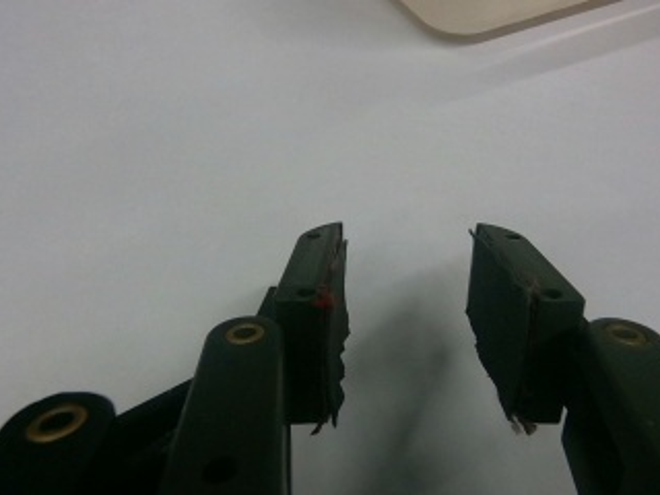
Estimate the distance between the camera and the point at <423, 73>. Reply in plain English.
The distance from the camera to the point at <423, 73> is 7.3 inches.
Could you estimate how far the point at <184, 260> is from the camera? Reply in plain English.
The distance between the lens and the point at <184, 260> is 5.6 inches.
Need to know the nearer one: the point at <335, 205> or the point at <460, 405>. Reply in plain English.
Of the point at <335, 205> and the point at <460, 405>, the lower depth value goes to the point at <460, 405>.
